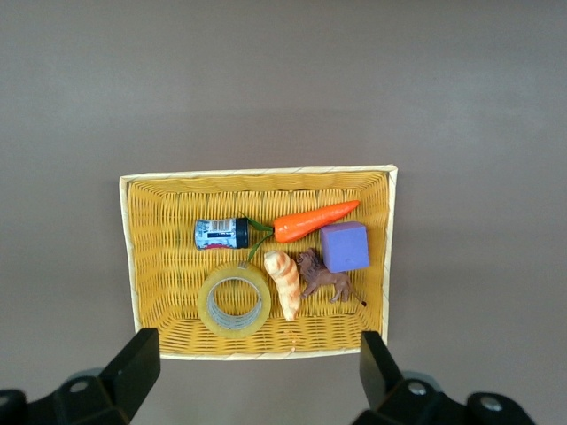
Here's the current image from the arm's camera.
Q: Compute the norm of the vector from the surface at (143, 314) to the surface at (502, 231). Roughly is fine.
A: Around 572 mm, point to point.
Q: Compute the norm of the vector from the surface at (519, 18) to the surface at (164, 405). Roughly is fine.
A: Around 834 mm, point to point.
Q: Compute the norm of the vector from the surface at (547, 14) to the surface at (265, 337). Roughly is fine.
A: Around 635 mm, point to point.
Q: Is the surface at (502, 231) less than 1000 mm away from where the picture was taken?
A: yes
